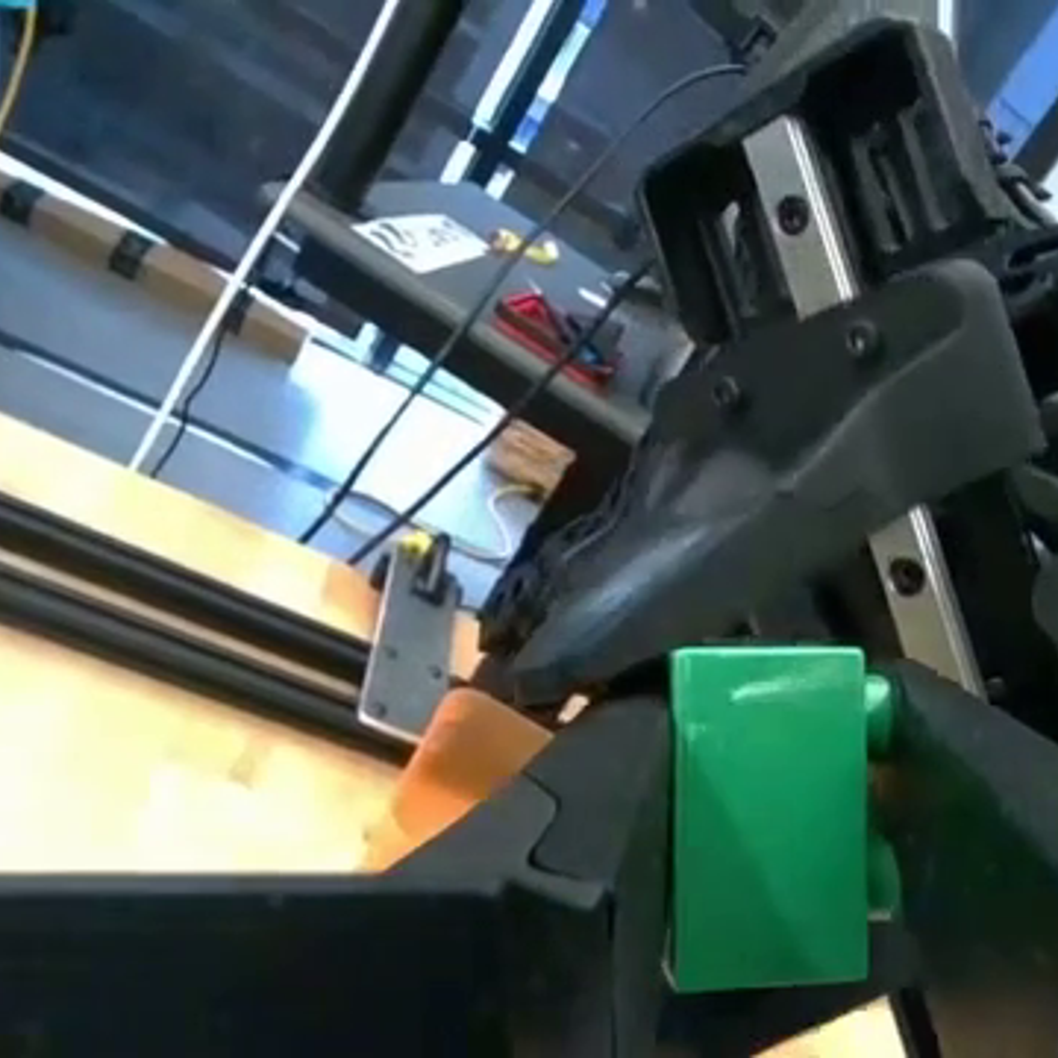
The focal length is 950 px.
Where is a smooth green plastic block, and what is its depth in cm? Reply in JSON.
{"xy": [771, 809], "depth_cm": 8.9}
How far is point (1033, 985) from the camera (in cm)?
6.5
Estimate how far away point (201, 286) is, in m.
2.872
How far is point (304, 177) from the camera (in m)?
0.817
